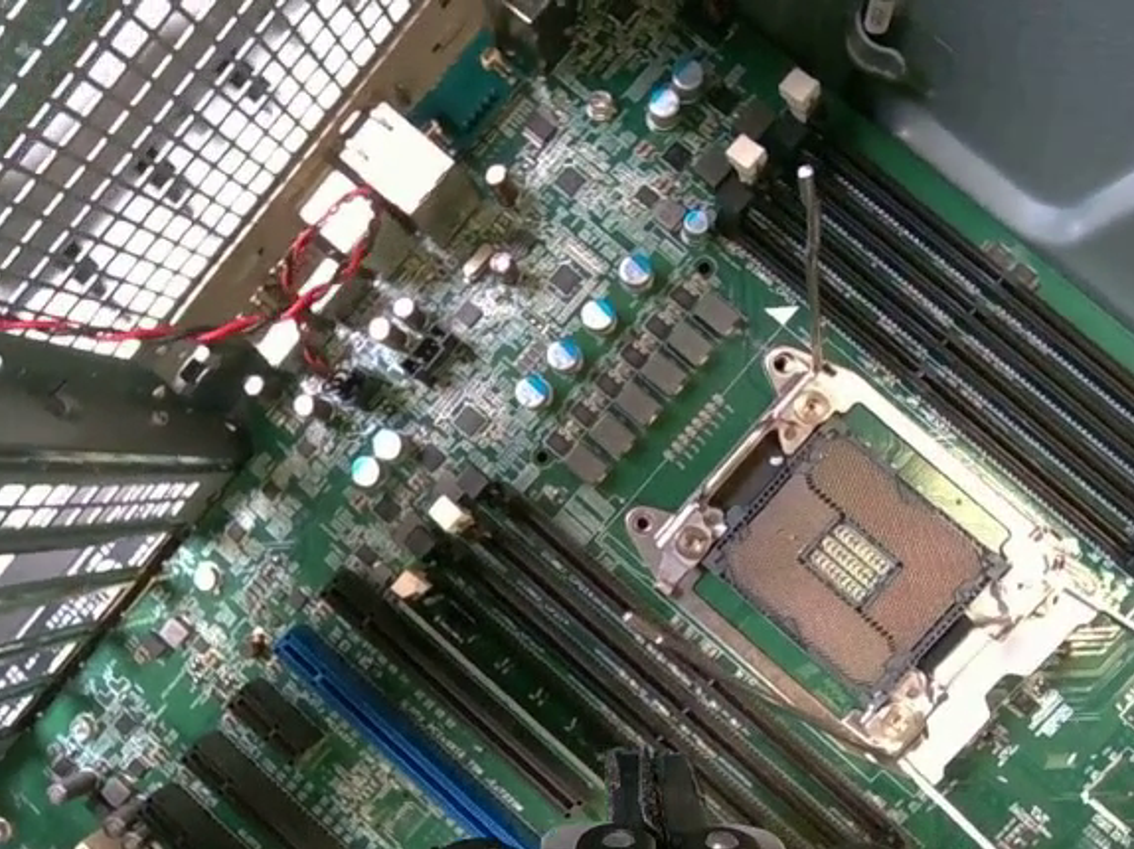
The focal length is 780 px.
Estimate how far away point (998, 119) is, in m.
0.176
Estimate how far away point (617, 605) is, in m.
0.204
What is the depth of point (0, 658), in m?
0.188
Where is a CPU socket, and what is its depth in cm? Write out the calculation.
Location: (866, 561)
Opposite edges: (765, 489), (942, 634)
Size in the image = sqrt((942 - 765)^2 + (634 - 489)^2) = 229 px
Real size ≈ 5.9 cm
Depth = focal length * real size / size in the image = 780 * 5.9 / 229 = 20.1 cm
